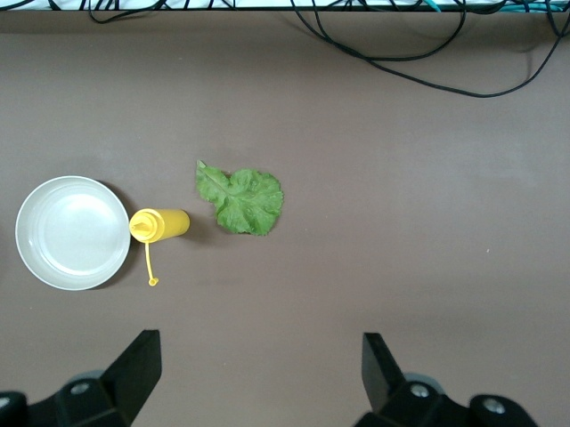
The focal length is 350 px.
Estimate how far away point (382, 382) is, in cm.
11.6
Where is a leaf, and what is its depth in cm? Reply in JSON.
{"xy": [246, 197], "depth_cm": 59.9}
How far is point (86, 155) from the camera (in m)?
0.61
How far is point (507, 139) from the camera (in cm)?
60.6
